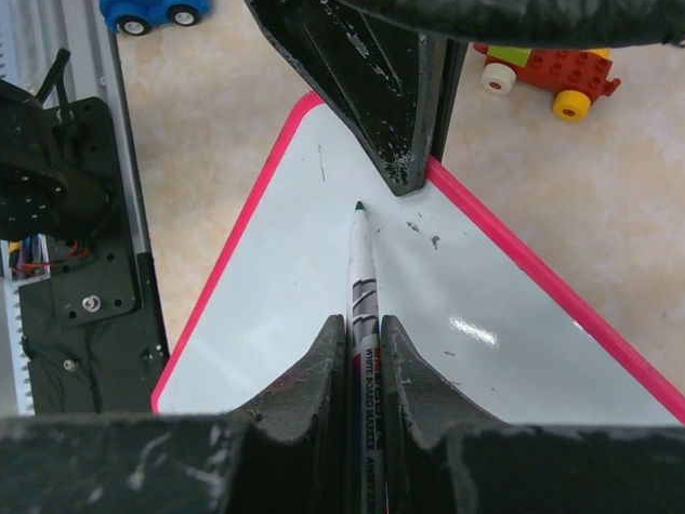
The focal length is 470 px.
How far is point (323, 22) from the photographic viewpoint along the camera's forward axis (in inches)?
5.53

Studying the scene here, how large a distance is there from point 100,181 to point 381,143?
337 millimetres

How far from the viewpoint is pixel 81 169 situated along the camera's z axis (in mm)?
394

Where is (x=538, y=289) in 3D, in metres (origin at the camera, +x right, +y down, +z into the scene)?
(0.067, 0.011, 0.155)

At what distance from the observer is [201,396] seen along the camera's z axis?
288mm

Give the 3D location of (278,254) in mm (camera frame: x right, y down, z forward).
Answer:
(-29, -1, 216)

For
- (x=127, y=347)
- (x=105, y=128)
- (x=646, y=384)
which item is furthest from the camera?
(x=105, y=128)

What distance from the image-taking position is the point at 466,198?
15.9 cm

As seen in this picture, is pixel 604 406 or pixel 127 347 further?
pixel 127 347

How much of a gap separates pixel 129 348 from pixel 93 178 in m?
0.145

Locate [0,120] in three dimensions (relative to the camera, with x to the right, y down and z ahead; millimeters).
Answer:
(-206, -82, 297)

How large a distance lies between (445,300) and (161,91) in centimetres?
37.3

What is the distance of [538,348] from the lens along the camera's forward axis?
0.162 m

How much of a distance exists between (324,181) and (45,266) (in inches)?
13.56

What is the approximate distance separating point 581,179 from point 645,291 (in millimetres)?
103

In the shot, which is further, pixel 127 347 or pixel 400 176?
pixel 127 347

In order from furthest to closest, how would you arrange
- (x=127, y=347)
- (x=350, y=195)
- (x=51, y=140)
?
(x=127, y=347) > (x=51, y=140) > (x=350, y=195)

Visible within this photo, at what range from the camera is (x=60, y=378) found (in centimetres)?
40.4

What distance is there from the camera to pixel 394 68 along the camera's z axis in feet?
0.442

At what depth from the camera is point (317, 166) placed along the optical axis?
0.189 meters

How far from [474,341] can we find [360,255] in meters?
0.058

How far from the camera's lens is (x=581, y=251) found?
362 mm

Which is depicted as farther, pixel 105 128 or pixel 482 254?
pixel 105 128
